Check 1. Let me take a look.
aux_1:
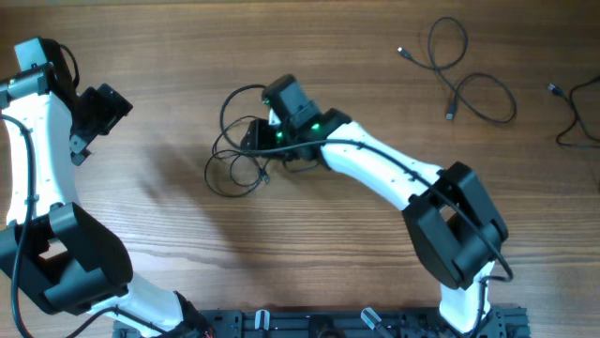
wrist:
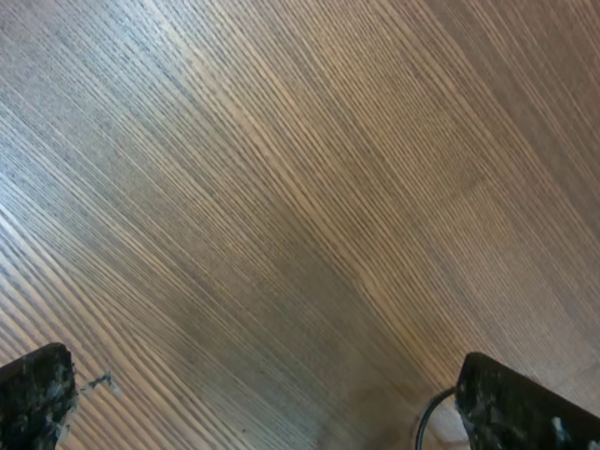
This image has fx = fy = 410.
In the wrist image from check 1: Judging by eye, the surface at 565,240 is 26.9 centimeters from the camera.
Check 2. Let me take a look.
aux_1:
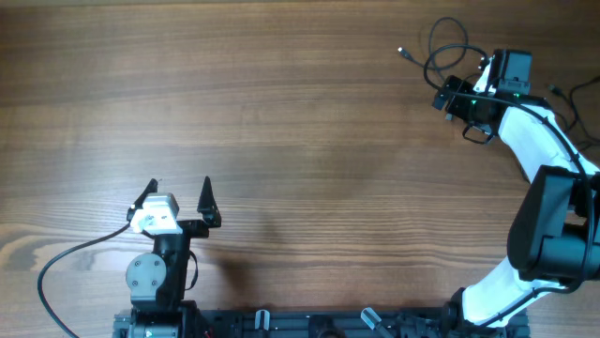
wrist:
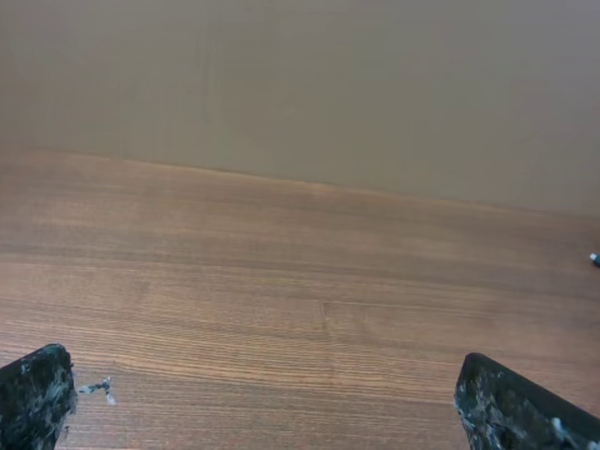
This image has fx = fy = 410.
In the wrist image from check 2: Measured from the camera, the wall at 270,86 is 56.1 centimeters away.
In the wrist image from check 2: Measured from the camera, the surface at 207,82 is 55.4 centimeters away.
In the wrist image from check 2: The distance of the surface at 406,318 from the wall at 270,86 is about 35.6 centimeters.
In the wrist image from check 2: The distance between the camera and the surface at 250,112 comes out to 57.7 centimeters.
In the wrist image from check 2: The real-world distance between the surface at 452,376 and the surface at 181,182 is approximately 40.3 centimeters.
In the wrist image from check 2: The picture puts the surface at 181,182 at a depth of 55.3 centimeters.
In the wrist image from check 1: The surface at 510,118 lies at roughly 24.4 centimeters from the camera.
